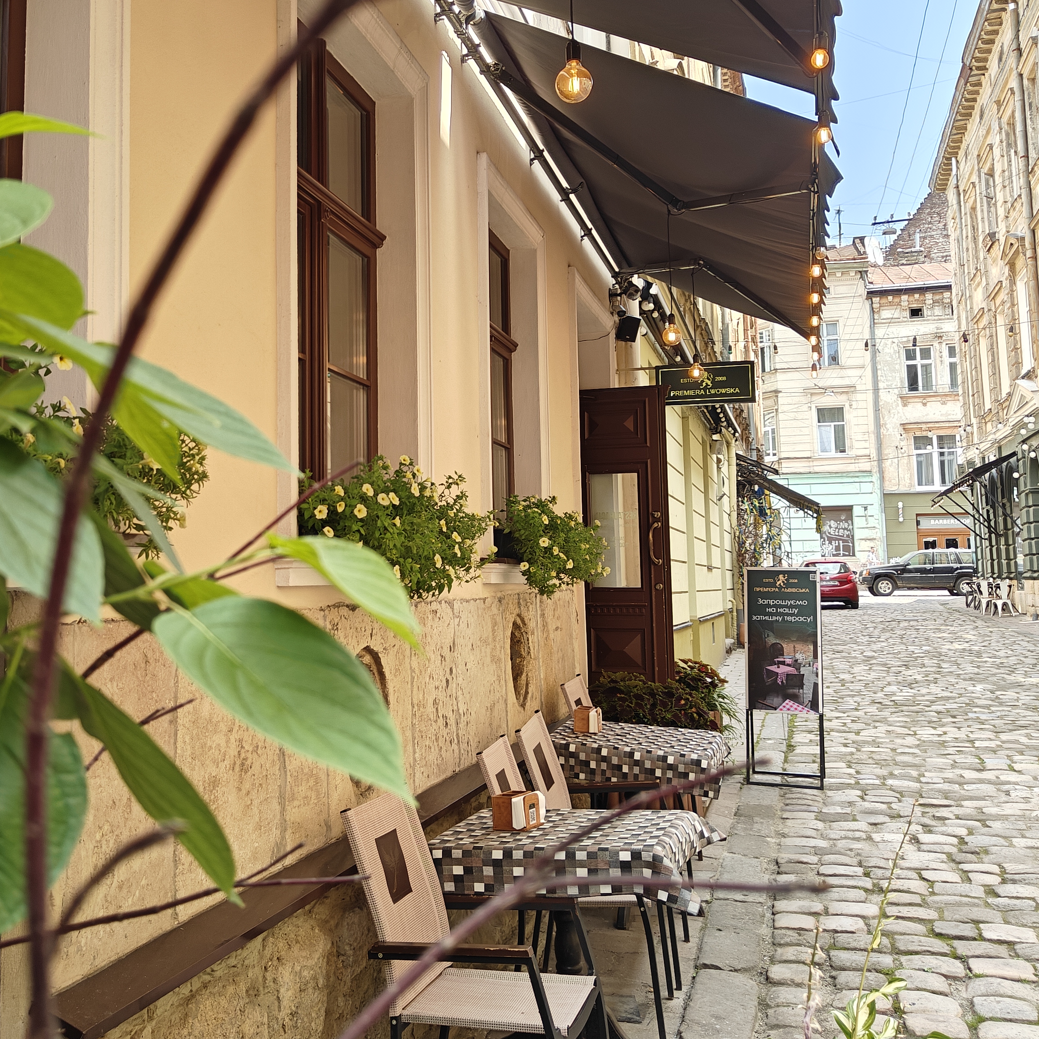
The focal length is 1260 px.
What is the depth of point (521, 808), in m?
3.978
